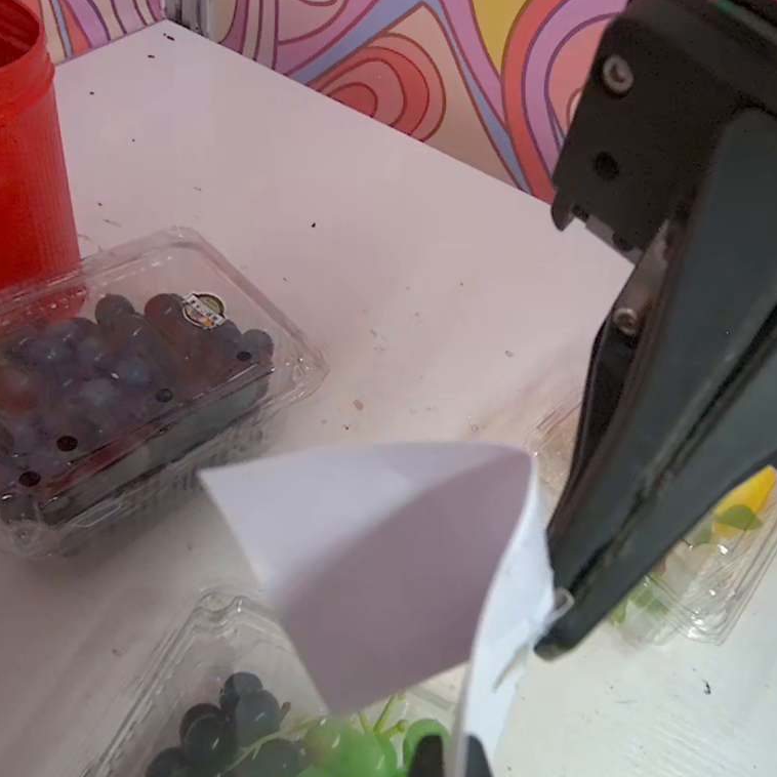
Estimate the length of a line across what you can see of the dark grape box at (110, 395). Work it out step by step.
Real size: about 12.7 cm
Edges: (51, 278), (163, 500)
Size in pixels = sqrt((163 - 51)^2 + (500 - 278)^2) = 249 px
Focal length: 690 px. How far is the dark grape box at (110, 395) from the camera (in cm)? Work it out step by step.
Depth = focal length * real size / size in pixels = 690 * 12.7 / 249 = 35.2 cm
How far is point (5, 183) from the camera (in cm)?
33.6
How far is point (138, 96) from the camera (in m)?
0.599
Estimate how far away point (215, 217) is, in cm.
52.0
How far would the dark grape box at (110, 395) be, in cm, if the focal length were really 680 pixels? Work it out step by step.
Depth = focal length * real size / size in pixels = 680 * 12.7 / 249 = 34.7 cm
